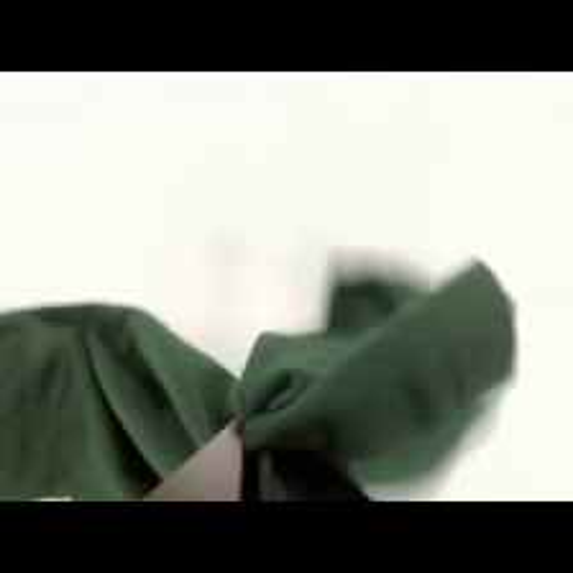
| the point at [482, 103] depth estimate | 35.7 centimetres |
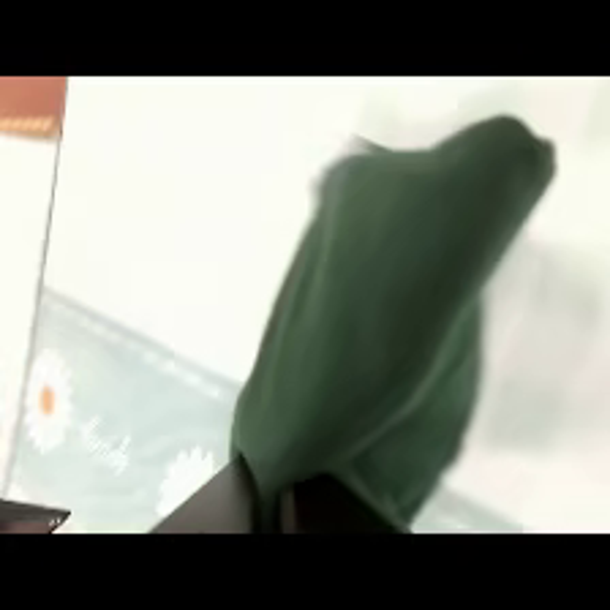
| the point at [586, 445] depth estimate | 34.3 centimetres |
